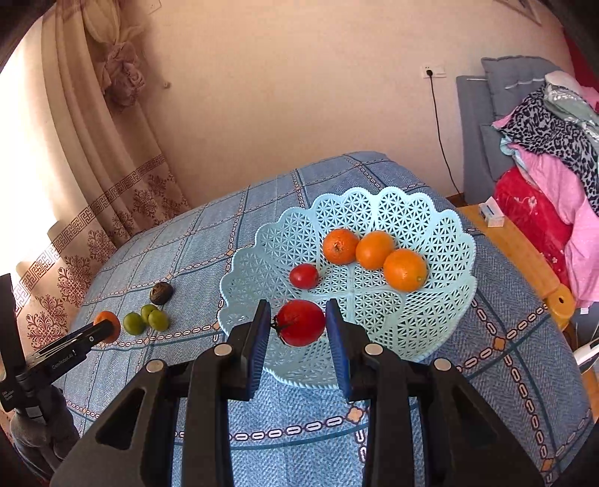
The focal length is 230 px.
Taking x to grow rightward, would the offset dx = x_object - x_centre for the pale blue lattice basket at [412, 323] be positive or negative? Answer in JSON. -> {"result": "positive"}
If the red tomato at [304, 274] is handed over to where the dark wrinkled fruit at [161, 293] sits, which way does it travel in the image, right or left? Answer in JSON. -> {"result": "left"}
Suppose a caption reads 'the red tomato at [304, 274] appears on the right side of the dark wrinkled fruit at [161, 293]'. Is the caption in error? Answer in JSON. -> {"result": "no"}
